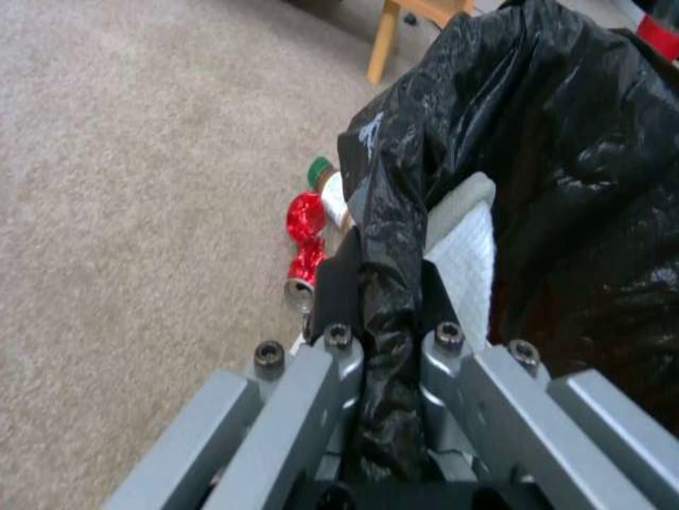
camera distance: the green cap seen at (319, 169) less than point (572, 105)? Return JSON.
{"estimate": false}
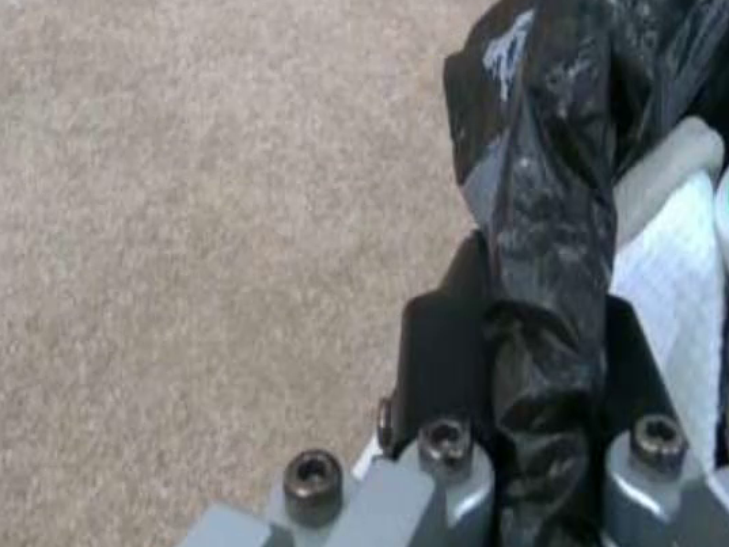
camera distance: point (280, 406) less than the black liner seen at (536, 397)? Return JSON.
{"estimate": false}
